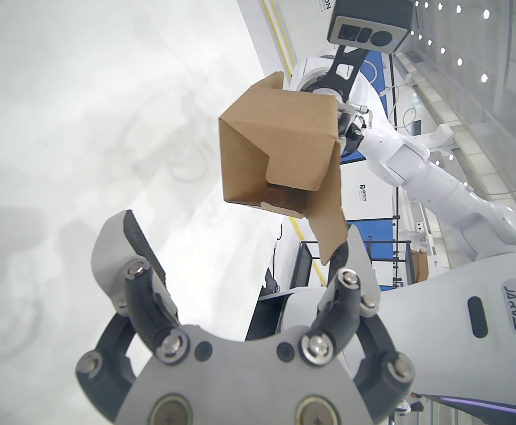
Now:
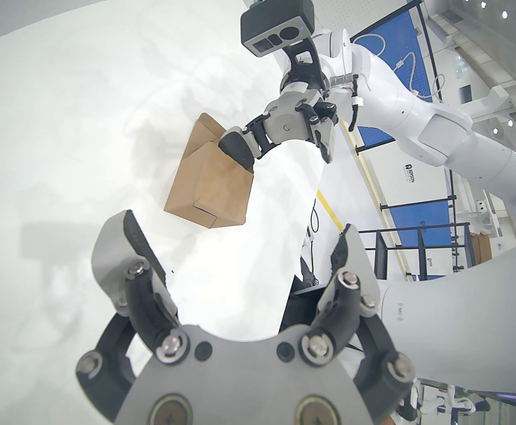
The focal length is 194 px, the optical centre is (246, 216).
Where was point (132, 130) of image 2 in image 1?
[113, 117]
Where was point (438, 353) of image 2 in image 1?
hidden
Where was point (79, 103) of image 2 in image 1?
[57, 78]
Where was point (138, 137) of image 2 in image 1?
[119, 126]
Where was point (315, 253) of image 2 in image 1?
[277, 260]
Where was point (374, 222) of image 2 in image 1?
hidden
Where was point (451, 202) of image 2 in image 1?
[395, 221]
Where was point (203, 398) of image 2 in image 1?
on the gripper
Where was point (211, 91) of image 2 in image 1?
[199, 90]
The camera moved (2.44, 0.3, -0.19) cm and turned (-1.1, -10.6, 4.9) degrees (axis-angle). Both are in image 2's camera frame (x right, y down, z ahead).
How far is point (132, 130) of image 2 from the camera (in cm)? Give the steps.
Same point in image 1: (113, 117)
Lens distortion: too large to triangulate
Depth by eye ≈ 24.4 cm
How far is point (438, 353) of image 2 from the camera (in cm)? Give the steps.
Same point in image 1: hidden, so can't triangulate
Depth by eye ≈ 32.0 cm
